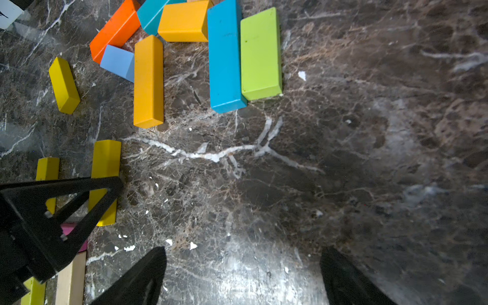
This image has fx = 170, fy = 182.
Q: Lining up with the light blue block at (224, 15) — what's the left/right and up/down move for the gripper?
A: 2 centimeters to the left, 12 centimeters up
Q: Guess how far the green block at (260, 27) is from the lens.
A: 14 centimeters
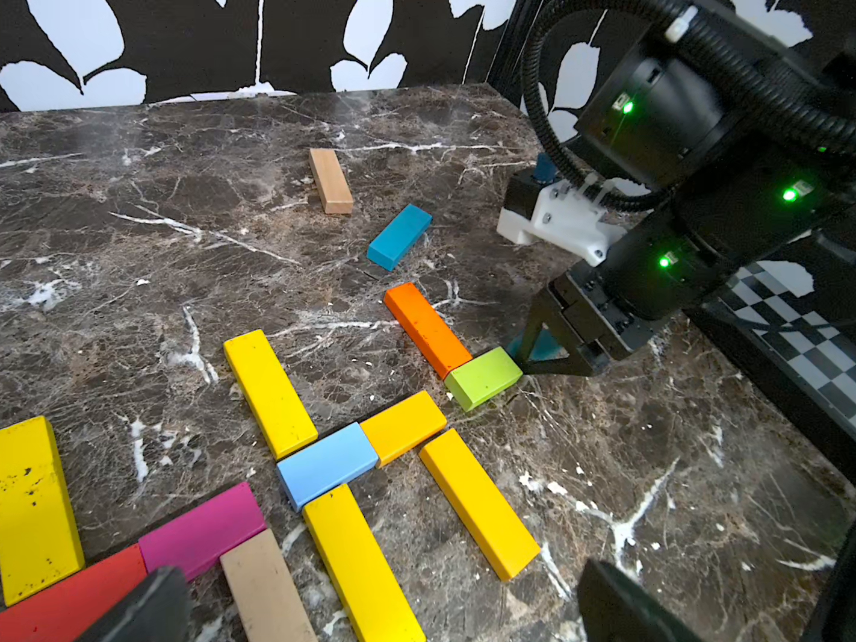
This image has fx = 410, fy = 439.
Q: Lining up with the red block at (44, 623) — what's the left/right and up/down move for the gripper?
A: 15 centimeters to the left, 10 centimeters down
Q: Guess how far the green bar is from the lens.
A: 33 centimeters
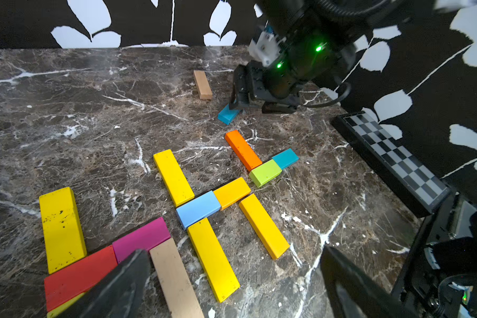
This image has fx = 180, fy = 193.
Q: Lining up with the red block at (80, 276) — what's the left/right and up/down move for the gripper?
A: 16 centimeters to the left, 10 centimeters down
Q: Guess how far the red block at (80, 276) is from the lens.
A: 19 centimeters
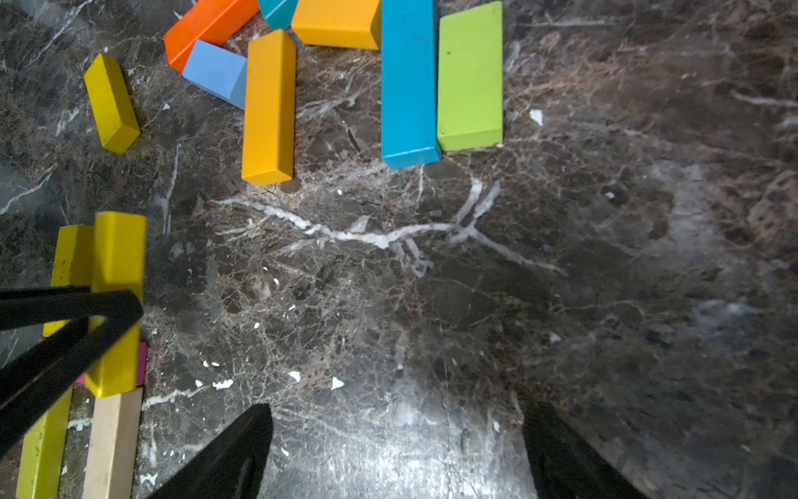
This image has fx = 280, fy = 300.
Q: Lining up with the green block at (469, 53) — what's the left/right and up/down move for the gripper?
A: 3 centimeters to the right, 11 centimeters up
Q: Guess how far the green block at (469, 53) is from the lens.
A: 14 centimeters
